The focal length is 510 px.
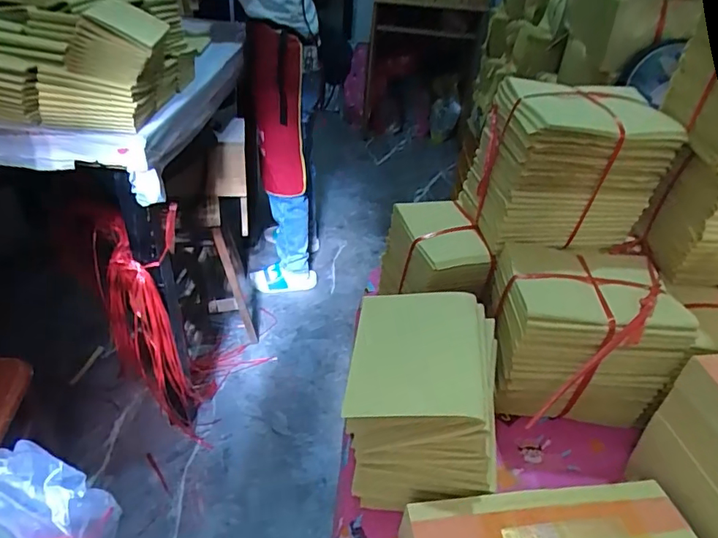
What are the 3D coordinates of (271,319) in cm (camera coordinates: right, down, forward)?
(-29.7, 17.0, 174.4)

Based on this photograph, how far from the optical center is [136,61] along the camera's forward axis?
3.058 ft

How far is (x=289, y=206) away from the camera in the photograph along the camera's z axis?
1671 mm

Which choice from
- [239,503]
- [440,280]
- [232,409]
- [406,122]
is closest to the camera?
[440,280]

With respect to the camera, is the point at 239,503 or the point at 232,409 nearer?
the point at 239,503

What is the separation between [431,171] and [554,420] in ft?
6.711

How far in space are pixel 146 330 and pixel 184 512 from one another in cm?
45.1

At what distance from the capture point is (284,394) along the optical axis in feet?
4.967

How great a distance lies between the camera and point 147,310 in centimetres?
110.6

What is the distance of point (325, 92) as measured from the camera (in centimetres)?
150.3

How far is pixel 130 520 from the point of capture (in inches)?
46.53

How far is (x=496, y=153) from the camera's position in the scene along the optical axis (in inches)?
22.50

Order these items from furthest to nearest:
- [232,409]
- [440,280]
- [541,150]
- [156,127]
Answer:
1. [232,409]
2. [156,127]
3. [440,280]
4. [541,150]

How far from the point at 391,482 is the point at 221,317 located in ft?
4.261

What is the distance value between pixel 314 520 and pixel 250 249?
3.688ft

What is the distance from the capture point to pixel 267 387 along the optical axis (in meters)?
1.531

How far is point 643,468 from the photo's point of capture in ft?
1.623

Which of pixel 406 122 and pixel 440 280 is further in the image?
pixel 406 122

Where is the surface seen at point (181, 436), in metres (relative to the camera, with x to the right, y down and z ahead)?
(-0.469, 0.444, 1.358)

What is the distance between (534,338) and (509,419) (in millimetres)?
132

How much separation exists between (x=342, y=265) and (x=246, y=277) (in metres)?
0.370

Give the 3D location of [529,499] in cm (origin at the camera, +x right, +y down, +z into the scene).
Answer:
(14.6, 19.7, 43.9)

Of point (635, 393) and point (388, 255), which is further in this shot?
point (388, 255)
